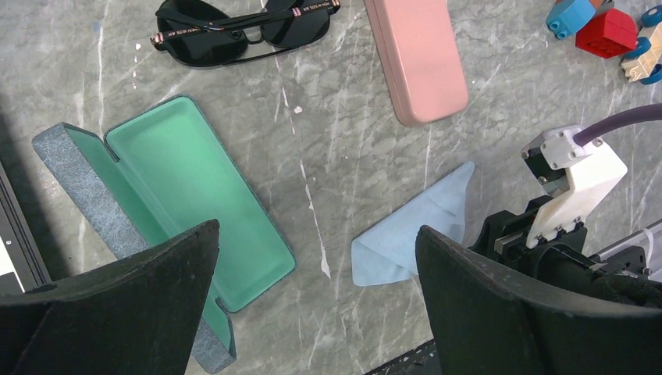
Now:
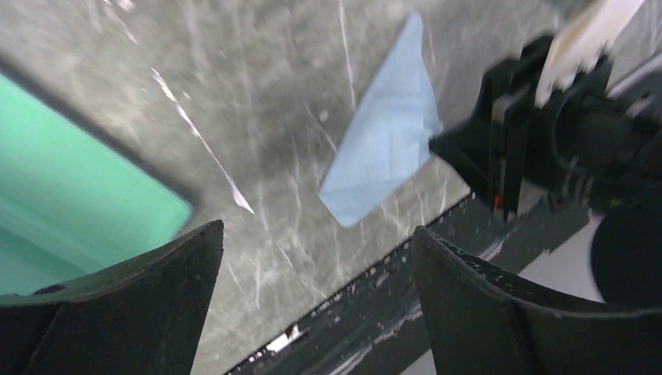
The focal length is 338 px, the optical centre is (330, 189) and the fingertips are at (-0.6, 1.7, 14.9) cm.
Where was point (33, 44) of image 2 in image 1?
[233, 120]
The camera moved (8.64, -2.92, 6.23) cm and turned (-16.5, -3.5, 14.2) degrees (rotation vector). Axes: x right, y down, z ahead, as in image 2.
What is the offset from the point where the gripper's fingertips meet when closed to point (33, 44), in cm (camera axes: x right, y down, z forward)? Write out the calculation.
In image 1: (233, 120)
Lens distortion: small
Corrected for the turn = (233, 120) rotated by (16.5, 3.5, -14.2) degrees = (219, 39)
Disparity in x = 219 - 33 = 186 px
Pixels from centre = 219 - 330 = -111 px
Depth = (focal length * move right - pixels from centre * move ahead) / disparity = (338 * 8.64 - (-111) * 6.23) / 186 = (2920.32 - (-691.53)) / 186 = 3611.85 / 186 = 19.4 cm
Right of the camera ≈ -17.3 cm
Down from the camera ≈ -8.4 cm
From the fingertips = (right, down, depth) - fingertips = (-17.3, -8.4, 19.4) - (-0.6, 1.7, 14.9) = (-16.7, -10.1, 4.5) cm
Between the fingers? no
